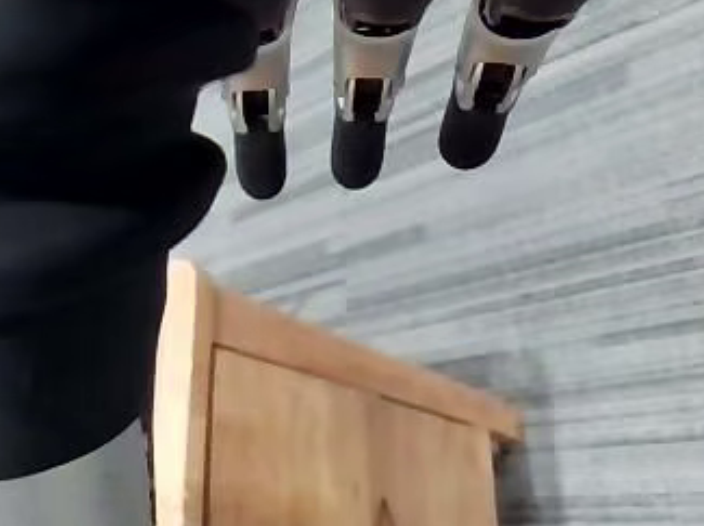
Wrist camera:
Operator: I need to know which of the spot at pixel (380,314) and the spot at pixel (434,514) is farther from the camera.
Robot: the spot at pixel (380,314)
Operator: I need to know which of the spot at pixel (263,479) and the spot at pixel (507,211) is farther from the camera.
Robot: the spot at pixel (507,211)
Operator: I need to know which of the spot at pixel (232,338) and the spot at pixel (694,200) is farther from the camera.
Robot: the spot at pixel (694,200)
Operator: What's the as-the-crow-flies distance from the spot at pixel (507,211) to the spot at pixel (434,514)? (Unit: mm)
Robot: 369 mm
